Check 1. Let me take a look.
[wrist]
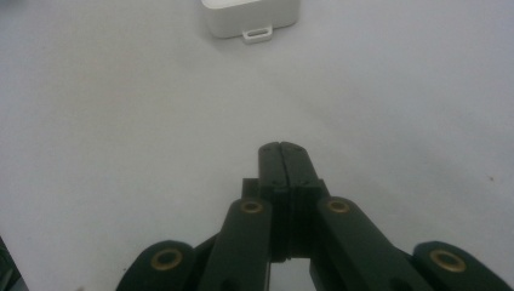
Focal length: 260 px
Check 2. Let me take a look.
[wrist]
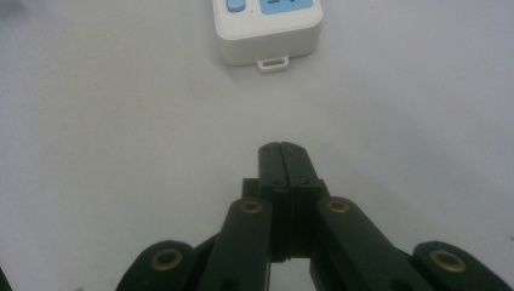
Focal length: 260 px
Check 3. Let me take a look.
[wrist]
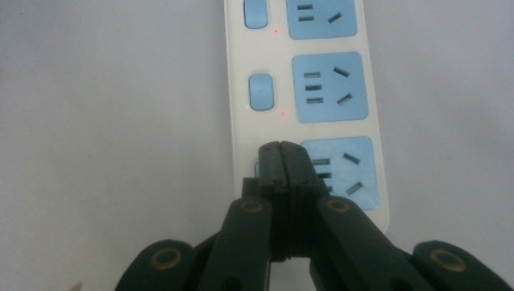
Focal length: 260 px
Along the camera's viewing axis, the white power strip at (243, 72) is 0.132 meters out.
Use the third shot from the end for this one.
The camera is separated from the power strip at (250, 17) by 0.185 meters.
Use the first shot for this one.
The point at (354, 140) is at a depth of 0.162 meters.
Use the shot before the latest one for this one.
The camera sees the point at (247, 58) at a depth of 0.183 meters.
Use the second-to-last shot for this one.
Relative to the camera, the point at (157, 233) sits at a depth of 0.155 meters.
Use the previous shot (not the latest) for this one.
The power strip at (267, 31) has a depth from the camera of 0.166 meters.
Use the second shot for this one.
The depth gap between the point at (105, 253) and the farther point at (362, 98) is 0.024 meters.
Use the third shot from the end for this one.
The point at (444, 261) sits 0.054 meters from the camera.
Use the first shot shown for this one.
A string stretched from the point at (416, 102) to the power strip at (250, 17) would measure 0.125 meters.
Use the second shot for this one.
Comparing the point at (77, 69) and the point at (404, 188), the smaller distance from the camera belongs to the point at (404, 188).
